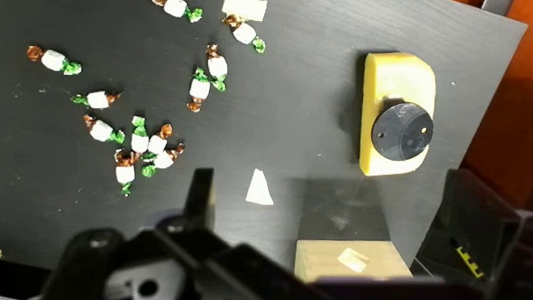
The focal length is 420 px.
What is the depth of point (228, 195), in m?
0.587
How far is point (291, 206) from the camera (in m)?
0.600
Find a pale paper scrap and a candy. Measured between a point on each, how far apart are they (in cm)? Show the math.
Pale paper scrap: pixel (258, 193), depth ≈ 59.0 cm
Candy: pixel (97, 99), depth ≈ 51.5 cm
Gap in the image plane ≈ 23.4 cm
Depth gap = 59.0 − 51.5 = 7.5 cm
Total distance = √(gap in the image plane² + depth gap²) = √(23.4² + 7.5²) = 24.6 cm
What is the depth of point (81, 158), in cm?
55.3
